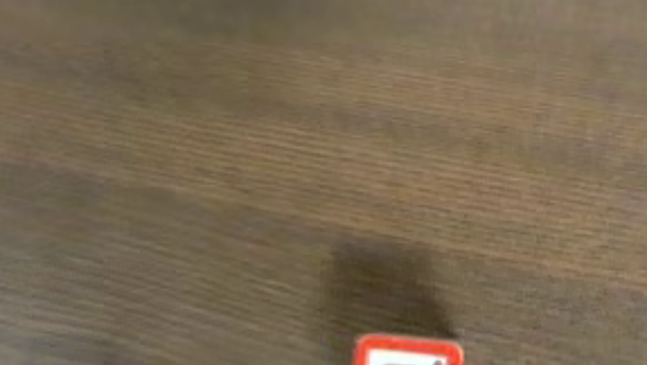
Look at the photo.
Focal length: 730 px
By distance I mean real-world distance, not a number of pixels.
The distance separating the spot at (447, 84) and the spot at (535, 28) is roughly 0.039 m.
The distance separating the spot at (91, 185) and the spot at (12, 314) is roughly 0.054 m.
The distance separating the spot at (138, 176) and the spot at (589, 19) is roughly 0.177 m.
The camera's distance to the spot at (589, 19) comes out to 0.260 m.
